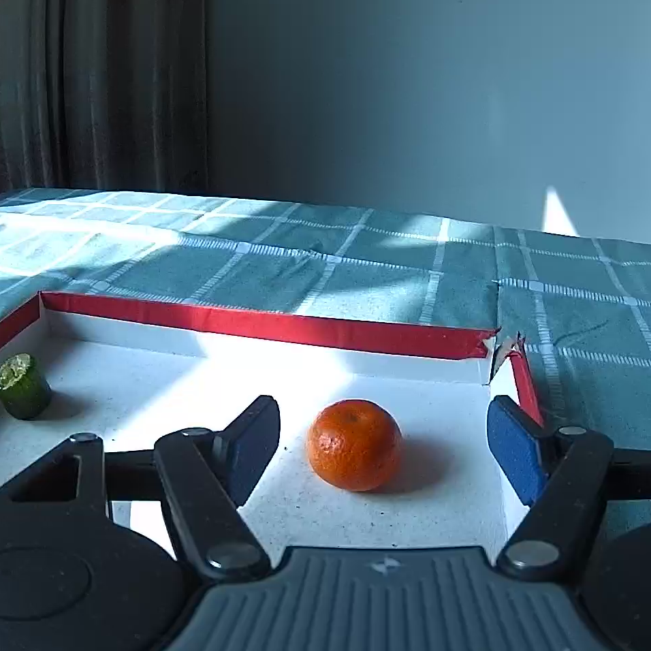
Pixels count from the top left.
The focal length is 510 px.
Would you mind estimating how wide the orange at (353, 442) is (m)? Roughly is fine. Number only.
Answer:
0.04
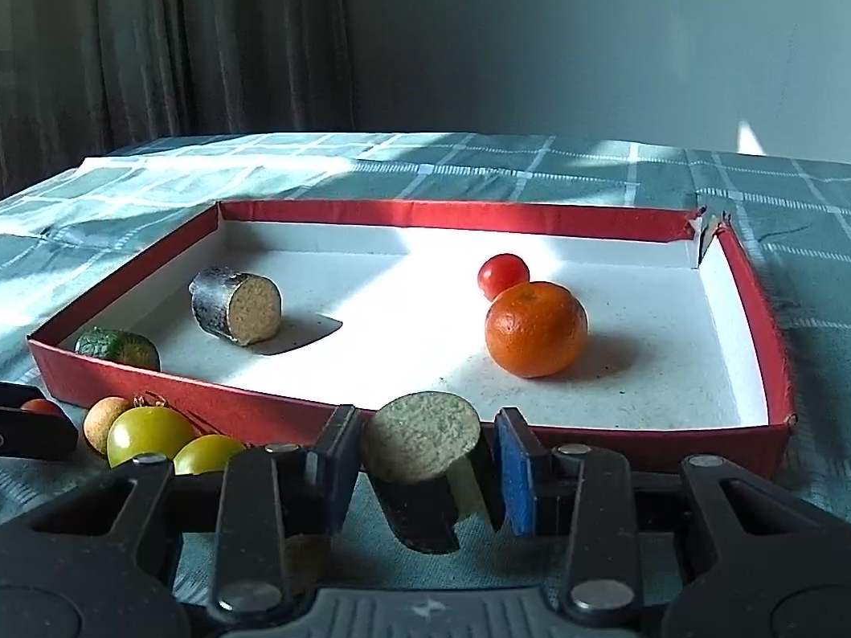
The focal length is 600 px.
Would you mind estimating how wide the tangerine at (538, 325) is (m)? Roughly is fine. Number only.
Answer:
0.04
